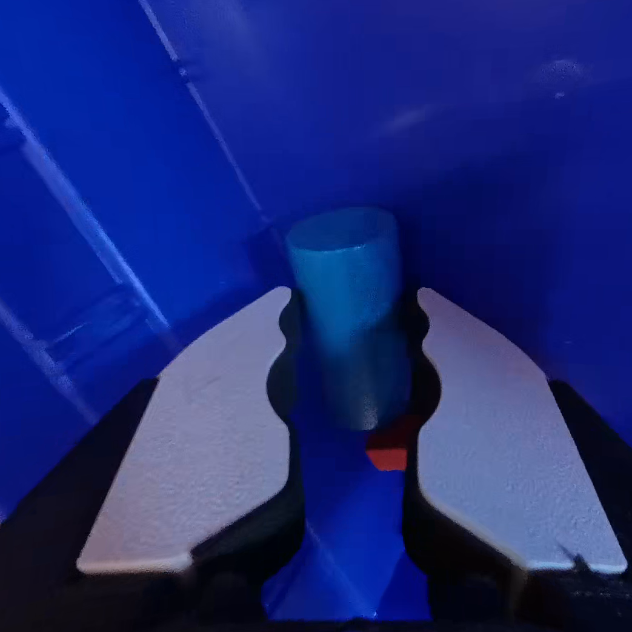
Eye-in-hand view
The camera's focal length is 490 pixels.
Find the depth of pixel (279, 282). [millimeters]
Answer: approximately 150 mm
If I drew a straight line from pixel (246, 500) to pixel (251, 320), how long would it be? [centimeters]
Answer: approximately 4.9 cm
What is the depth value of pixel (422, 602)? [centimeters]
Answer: approximately 15.2 cm
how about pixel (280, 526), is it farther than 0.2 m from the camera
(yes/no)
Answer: no
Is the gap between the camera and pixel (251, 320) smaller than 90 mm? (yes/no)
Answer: no
